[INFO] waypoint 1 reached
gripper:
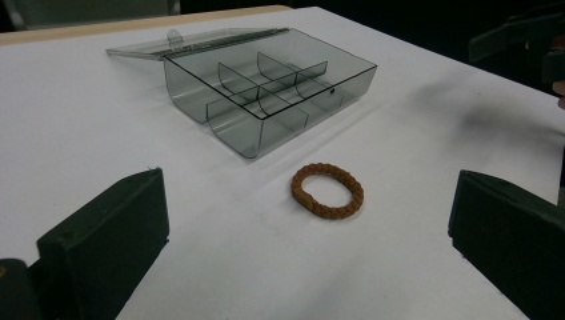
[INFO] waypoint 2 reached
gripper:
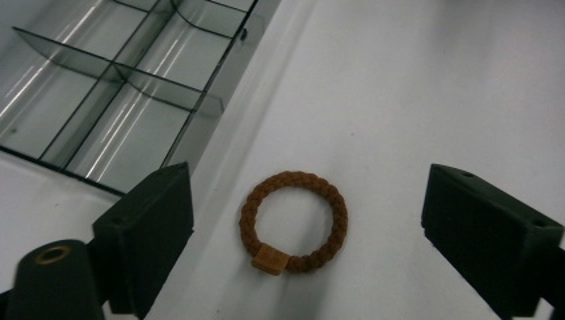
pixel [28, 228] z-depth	14.1 centimetres.
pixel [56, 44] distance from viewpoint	15.3 centimetres.
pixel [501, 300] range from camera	6.7 centimetres.
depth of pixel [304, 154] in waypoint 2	16.5 centimetres.
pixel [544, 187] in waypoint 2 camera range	16.7 centimetres.
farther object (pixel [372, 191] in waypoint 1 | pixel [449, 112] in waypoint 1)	Pixel [449, 112] in waypoint 1.
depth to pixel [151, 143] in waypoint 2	16.0 centimetres.
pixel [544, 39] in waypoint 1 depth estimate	28.5 centimetres.
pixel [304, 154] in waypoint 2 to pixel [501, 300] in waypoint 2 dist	11.2 centimetres.
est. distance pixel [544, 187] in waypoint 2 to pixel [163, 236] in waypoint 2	20.5 centimetres.
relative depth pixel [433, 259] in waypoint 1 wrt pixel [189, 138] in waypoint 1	-5.2 centimetres.
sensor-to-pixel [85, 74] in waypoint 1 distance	29.4 centimetres.
